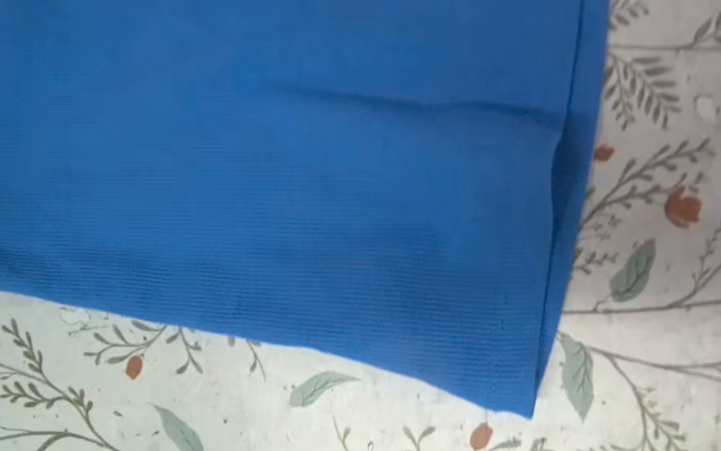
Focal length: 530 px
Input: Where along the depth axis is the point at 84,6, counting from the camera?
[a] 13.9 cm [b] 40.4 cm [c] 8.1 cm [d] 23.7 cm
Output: [d]
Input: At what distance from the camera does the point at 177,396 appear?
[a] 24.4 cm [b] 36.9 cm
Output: [a]
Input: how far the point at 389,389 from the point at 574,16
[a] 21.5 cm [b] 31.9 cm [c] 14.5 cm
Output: [c]
